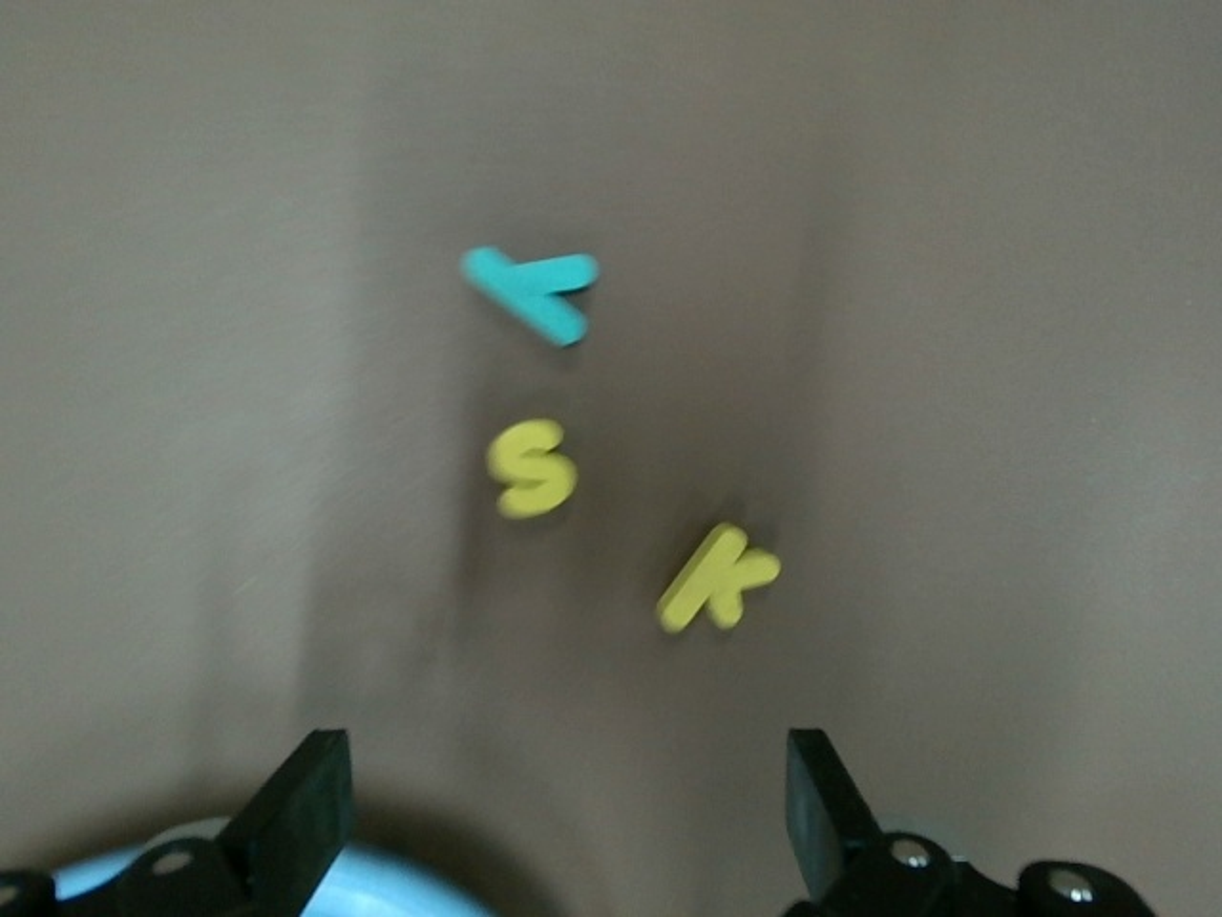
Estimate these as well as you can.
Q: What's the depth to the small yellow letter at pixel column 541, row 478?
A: 20.2 cm, roughly.
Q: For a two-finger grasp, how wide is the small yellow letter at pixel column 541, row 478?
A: Probably around 2.0 cm.
